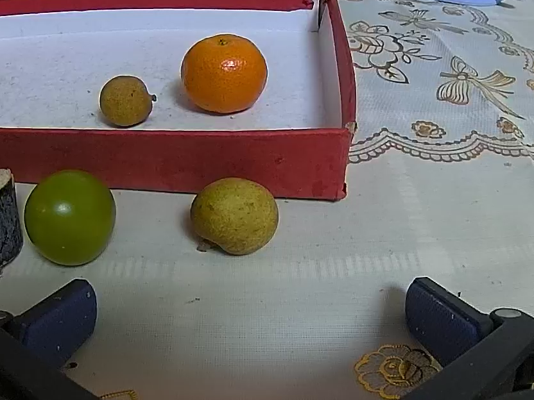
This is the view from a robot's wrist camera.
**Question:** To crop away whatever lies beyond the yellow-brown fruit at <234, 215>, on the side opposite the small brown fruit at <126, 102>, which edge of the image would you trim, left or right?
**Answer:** Right

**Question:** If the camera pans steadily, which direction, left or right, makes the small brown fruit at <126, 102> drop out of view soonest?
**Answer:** Right

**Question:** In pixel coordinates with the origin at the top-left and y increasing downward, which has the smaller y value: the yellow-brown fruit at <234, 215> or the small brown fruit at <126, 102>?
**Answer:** The small brown fruit

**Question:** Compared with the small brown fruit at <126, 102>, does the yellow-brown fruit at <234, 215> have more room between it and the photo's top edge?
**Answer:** Yes

